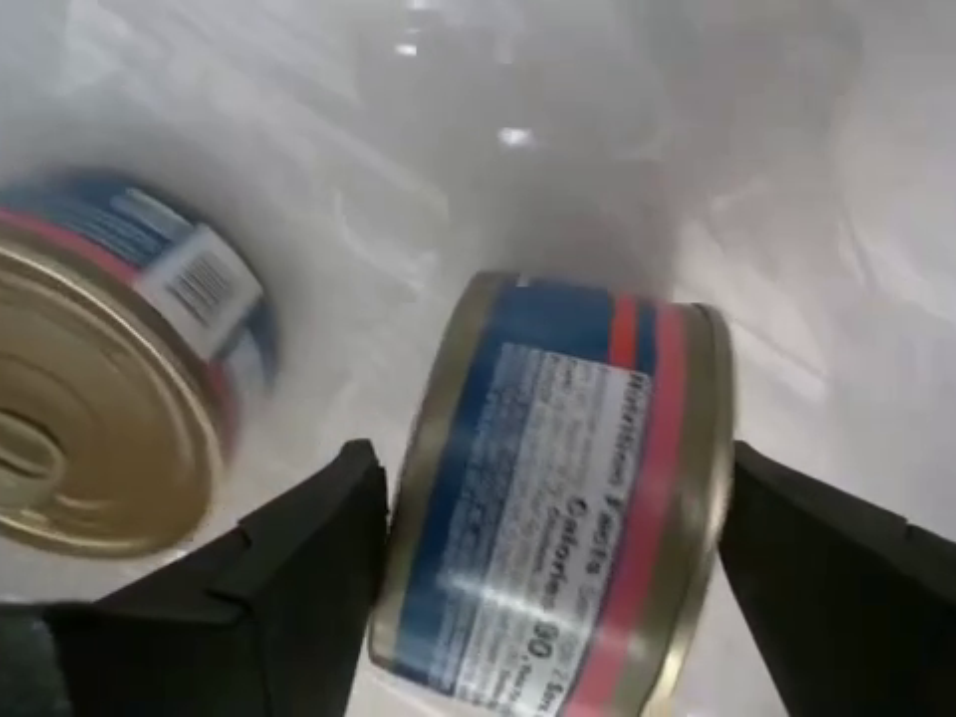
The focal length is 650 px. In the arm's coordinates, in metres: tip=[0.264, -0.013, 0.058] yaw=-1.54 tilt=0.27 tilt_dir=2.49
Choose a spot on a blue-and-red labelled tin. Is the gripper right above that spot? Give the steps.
Blue-and-red labelled tin: at (562, 496)
Where the gripper would land: (546, 478)
Error right in the image: about 0.003 m
Error up in the image: about 0.010 m (measured in the arm's xy plane; from this camera angle, the point appears below the landing spot)
Image right, in the arm's axes = (cos(yaw), sin(yaw)) = (cos(-1.54), sin(-1.54)) = (0.031, -1.000)
Image up, in the arm's axes = (-sin(yaw), cos(yaw)) = (1.000, 0.031)
Move = error right * image right + error up * image up = 0.003 * (0.031, -1.000) + 0.010 * (1.000, 0.031) = (0.010, -0.003) m
Target = tip + move = (0.264, -0.013) + (0.010, -0.003) = (0.274, -0.016) m
Distance to move = sqrt(0.010^2 + (-0.003)^2) = 0.010 m
Lined up (within 0.02 m)? 0.010 < 0.02, so yes
